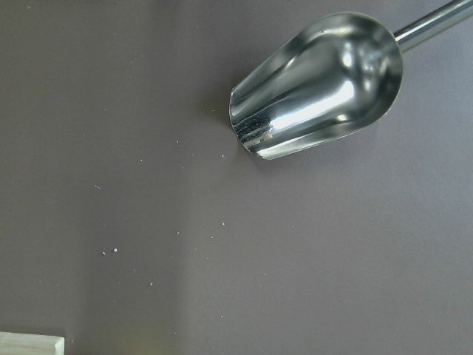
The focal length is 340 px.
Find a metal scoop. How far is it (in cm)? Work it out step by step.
Position in the image: (317, 80)
Edge pixels: (318, 21), (386, 110)
Size in pixels = √((386 - 318)² + (110 - 21)²) = 112 px
True size ≈ 9.4 cm
Distance from the camera = focal length × true size / size in pixels = 340 × 9.4 / 112 = 28.5 cm
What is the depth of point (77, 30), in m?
0.31
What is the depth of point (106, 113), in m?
0.32
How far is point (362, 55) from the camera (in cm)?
29.1
